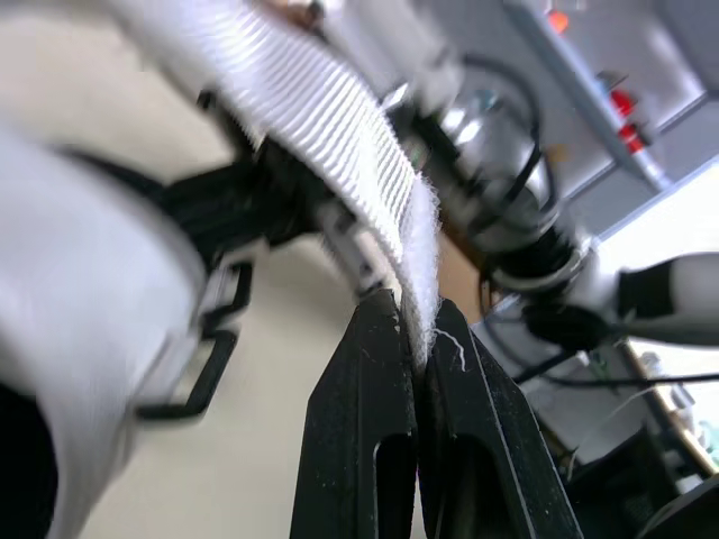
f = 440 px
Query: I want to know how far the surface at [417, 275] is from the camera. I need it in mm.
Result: 76mm.
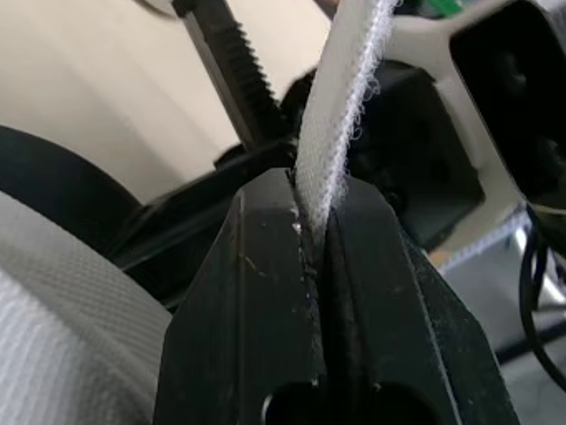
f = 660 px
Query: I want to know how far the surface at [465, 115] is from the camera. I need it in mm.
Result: 145mm.
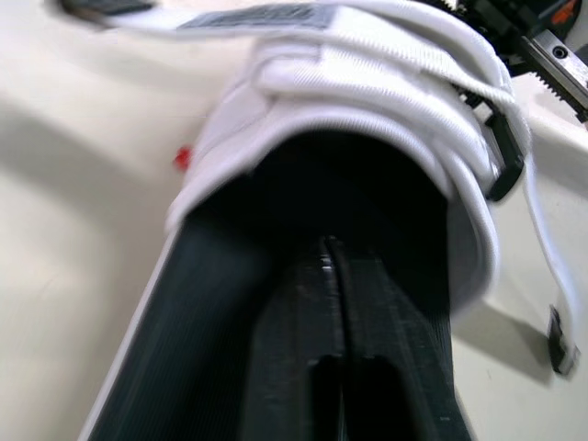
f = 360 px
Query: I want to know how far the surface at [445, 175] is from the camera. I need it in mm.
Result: 86mm.
